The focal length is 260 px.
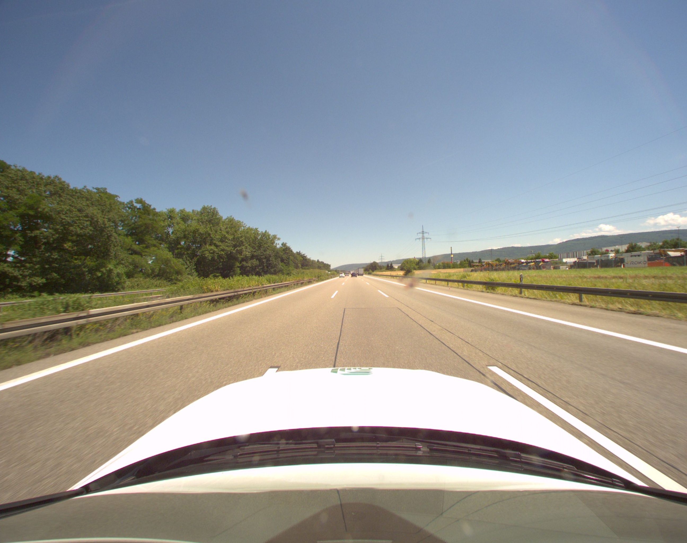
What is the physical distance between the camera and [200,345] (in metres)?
5.58

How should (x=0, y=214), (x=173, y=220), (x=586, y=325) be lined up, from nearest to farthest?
(x=586, y=325) → (x=0, y=214) → (x=173, y=220)

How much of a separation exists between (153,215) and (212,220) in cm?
3143

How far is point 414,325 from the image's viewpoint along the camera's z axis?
7.37 meters

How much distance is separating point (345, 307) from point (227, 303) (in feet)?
22.0

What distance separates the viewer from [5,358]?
454 centimetres

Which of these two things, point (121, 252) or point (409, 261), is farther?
point (409, 261)

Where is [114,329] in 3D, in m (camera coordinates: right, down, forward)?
(-6.75, 1.69, 7.42)

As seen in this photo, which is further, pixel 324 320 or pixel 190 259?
pixel 190 259

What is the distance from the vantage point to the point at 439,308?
417 inches

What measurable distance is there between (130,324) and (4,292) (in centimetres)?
3338

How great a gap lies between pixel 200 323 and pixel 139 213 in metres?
50.1

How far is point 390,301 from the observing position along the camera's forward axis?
44.5 feet

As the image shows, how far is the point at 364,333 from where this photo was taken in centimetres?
636

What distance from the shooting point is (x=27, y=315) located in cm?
546

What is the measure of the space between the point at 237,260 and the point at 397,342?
223ft

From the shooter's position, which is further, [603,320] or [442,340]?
[603,320]

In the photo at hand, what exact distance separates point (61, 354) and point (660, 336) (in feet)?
41.4

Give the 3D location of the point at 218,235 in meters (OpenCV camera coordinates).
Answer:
(-30.35, -7.96, 60.24)

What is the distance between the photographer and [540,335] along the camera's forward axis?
5913 millimetres

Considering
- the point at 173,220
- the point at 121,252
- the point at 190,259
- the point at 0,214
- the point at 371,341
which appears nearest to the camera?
the point at 371,341

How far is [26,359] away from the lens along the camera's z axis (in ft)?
15.3

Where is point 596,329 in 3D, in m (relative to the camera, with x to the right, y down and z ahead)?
(6.45, 1.53, 6.68)
